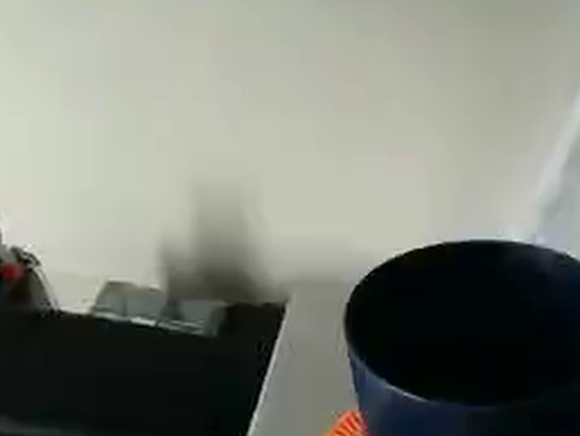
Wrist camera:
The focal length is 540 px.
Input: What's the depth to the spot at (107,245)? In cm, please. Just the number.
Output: 77.8
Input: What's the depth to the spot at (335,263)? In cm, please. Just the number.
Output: 69.4
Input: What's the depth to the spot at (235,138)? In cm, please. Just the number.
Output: 61.7
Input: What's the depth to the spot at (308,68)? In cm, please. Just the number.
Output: 54.5
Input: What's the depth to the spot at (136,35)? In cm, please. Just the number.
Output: 57.7
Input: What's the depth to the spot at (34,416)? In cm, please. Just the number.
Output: 53.3
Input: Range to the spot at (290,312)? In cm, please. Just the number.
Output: 57.9
